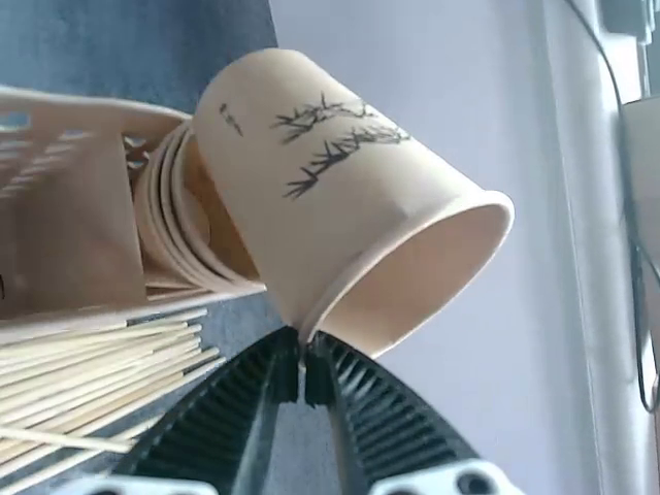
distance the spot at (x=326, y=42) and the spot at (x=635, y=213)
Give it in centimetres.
29cm
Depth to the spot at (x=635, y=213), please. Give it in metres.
0.30m
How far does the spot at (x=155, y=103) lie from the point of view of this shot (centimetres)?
35cm
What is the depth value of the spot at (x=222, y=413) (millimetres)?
93mm
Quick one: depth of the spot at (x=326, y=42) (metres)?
0.42m
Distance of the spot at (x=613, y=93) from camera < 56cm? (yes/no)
yes
